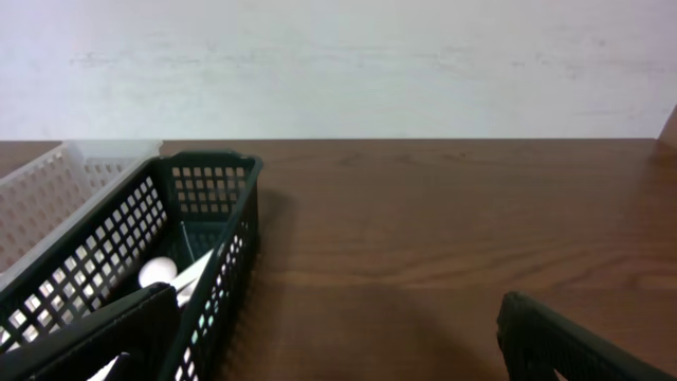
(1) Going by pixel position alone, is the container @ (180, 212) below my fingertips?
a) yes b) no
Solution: b
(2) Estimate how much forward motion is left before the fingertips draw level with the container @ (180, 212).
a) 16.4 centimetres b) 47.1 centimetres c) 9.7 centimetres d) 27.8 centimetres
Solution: d
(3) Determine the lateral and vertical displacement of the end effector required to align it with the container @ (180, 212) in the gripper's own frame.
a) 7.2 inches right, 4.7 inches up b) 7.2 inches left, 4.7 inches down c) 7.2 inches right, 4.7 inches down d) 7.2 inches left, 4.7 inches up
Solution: b
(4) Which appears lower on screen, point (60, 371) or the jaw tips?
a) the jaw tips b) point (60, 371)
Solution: b
